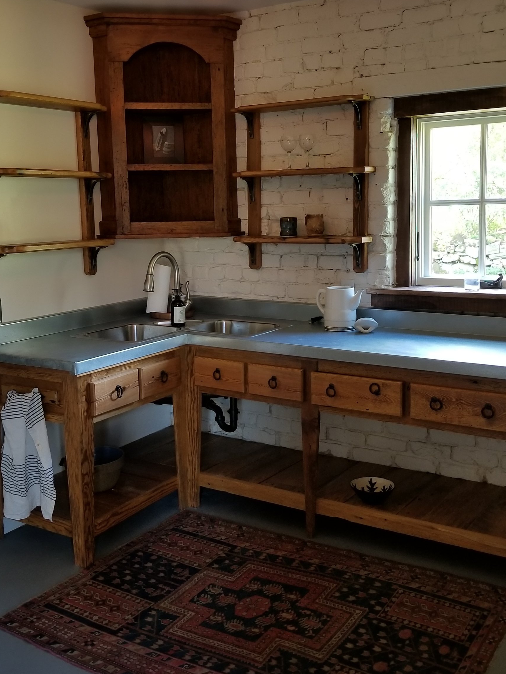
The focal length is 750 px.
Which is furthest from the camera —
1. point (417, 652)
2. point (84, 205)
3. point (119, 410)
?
point (84, 205)

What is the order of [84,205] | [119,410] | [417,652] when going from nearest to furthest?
[417,652] → [119,410] → [84,205]

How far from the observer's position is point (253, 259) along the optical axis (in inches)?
157

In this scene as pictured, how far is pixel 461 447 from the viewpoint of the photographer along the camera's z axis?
3.56m

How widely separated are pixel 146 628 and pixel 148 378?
1.09m

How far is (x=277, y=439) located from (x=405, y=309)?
106 cm

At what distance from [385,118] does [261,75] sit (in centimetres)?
73

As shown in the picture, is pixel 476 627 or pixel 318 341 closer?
pixel 476 627

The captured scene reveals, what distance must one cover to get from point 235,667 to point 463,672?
0.71m

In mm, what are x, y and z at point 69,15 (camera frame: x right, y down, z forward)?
(-900, -1583, 3587)

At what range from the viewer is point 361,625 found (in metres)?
2.65

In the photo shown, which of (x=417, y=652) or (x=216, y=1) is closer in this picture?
(x=417, y=652)

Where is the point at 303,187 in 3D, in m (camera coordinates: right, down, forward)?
(0.26, -0.76, 3.81)

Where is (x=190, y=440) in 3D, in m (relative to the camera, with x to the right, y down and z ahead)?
(-0.30, 0.50, 3.60)

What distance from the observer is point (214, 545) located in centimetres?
325

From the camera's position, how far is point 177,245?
427 cm

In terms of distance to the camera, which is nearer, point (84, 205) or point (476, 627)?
point (476, 627)

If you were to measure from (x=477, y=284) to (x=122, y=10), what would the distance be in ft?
7.16

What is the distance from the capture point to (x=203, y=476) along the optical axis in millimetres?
3643

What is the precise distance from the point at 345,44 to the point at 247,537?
7.71ft

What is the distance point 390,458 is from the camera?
3772mm

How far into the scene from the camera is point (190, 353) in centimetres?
353

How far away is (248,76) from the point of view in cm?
387
